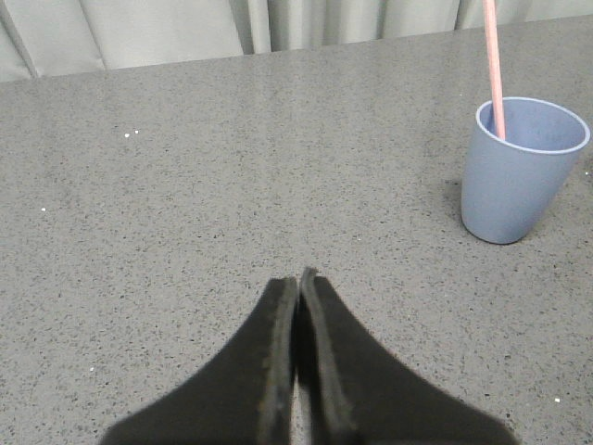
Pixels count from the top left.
Which of the surface at (338, 29) and the surface at (451, 287) is at the front, depth-wise? the surface at (451, 287)
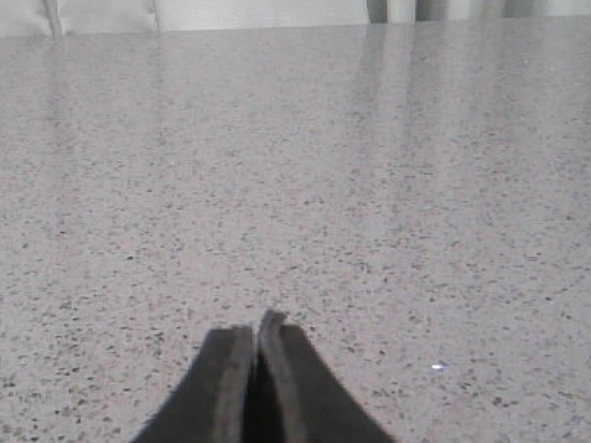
Which of the surface at (204, 245) and the surface at (580, 156) is at the front, depth-wise? the surface at (204, 245)
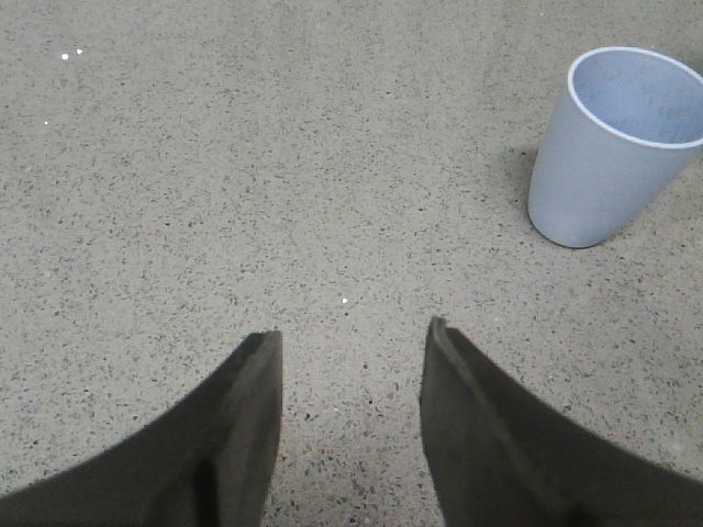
Which of the surface at (23, 393) and the surface at (649, 42) is at the front, depth-wise? the surface at (23, 393)
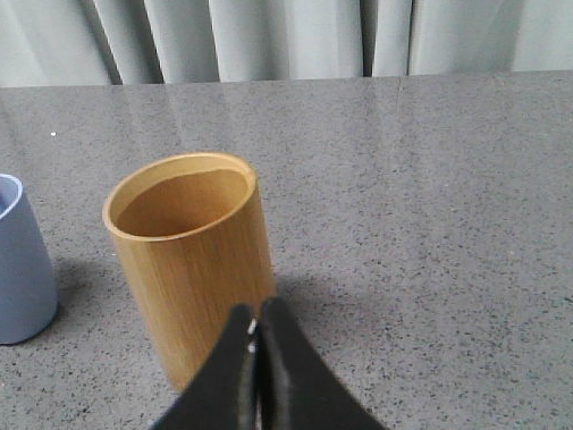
Which of the surface at (464, 244) and the surface at (212, 207) is at the front, depth-wise? the surface at (212, 207)
